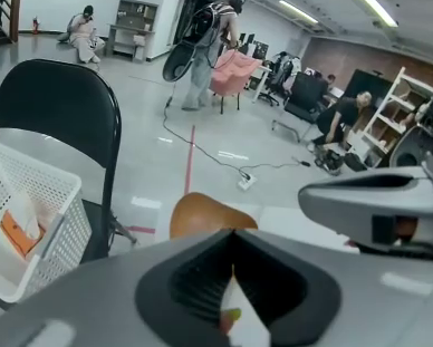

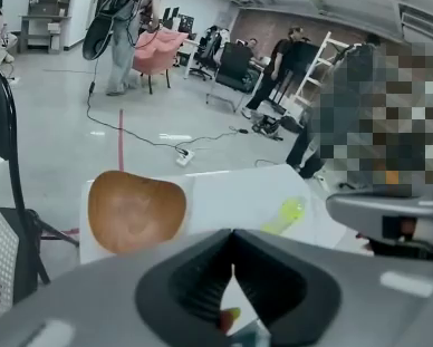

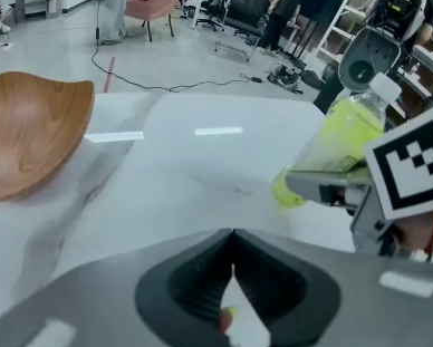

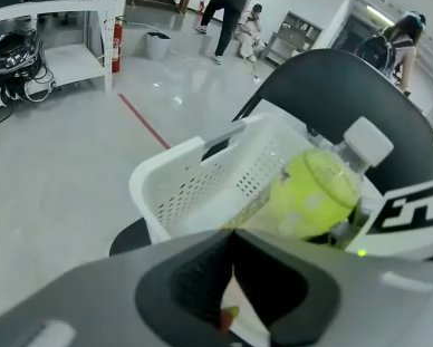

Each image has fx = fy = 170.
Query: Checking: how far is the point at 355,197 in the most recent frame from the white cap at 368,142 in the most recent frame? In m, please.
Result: Best guess: 0.04 metres.
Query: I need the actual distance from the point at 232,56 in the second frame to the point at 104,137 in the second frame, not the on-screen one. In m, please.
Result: Straight line: 2.12 metres.
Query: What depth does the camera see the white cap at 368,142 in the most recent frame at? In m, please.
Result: 0.08 metres or so.
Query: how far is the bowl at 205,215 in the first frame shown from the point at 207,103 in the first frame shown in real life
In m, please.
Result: My estimate is 2.20 metres.
